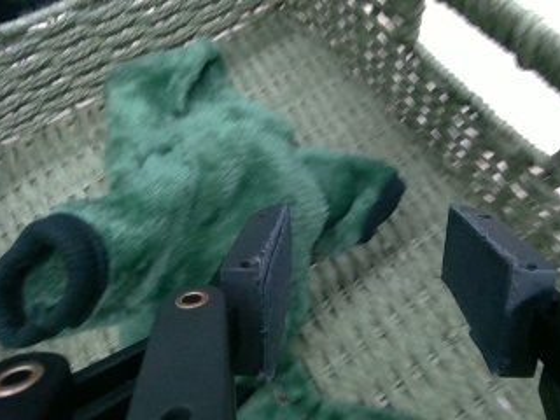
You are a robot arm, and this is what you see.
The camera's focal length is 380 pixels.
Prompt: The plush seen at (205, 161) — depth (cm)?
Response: 14.5 cm

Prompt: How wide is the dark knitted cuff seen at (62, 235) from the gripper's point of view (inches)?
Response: 1.6 in

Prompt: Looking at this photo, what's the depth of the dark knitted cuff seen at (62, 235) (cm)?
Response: 10.7 cm

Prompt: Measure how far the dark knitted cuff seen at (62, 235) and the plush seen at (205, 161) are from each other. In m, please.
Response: 0.054 m

